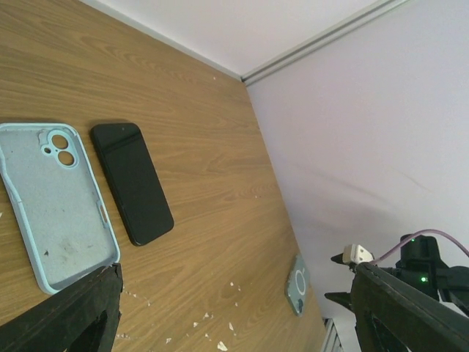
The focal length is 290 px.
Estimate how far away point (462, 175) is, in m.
0.635
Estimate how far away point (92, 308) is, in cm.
7.8
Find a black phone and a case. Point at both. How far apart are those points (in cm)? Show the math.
Black phone: at (124, 157), depth ≈ 34.2 cm
Case: at (51, 186), depth ≈ 26.3 cm
Gap across the image ≈ 5.1 cm
Depth gap = 34.2 − 26.3 = 7.9 cm
Straight-line distance = √(gap across the image² + depth gap²) = √(5.1² + 7.9²) = 9.4 cm
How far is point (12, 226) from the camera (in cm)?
23.0
